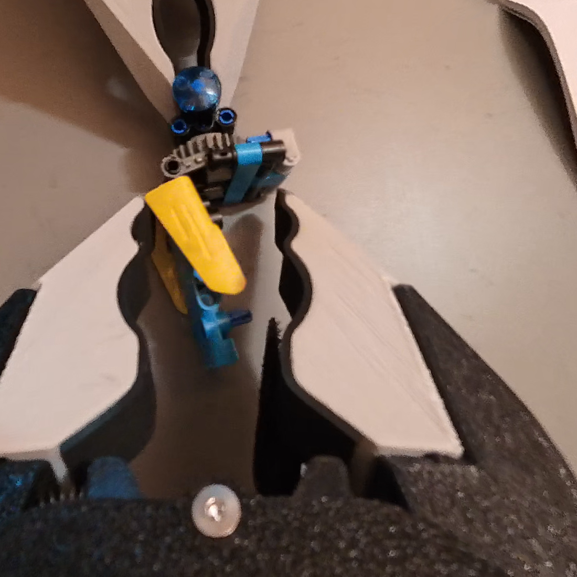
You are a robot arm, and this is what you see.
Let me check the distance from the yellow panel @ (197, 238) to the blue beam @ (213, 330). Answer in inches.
1.1 in.
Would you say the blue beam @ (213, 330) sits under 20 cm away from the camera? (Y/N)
Y.
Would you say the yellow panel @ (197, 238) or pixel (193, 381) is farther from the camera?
Pixel (193, 381).
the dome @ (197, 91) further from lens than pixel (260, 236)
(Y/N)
N.
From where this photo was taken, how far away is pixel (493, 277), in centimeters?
18.5 cm.
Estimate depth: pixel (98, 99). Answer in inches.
6.1 in.
